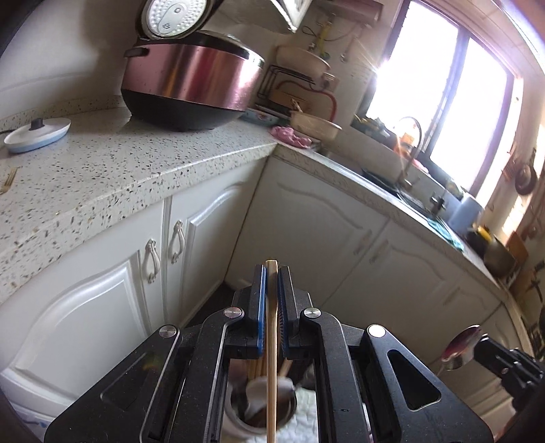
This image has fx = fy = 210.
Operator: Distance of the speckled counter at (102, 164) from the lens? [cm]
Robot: 19.3 centimetres
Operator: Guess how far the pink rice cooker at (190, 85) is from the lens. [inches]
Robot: 12.0 inches
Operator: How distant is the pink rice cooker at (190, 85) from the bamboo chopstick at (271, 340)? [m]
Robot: 0.401 metres
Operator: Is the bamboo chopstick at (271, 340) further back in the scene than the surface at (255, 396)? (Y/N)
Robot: N
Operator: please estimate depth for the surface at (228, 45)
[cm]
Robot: 26.9 centimetres
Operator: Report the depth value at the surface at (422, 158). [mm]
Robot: 1004 millimetres
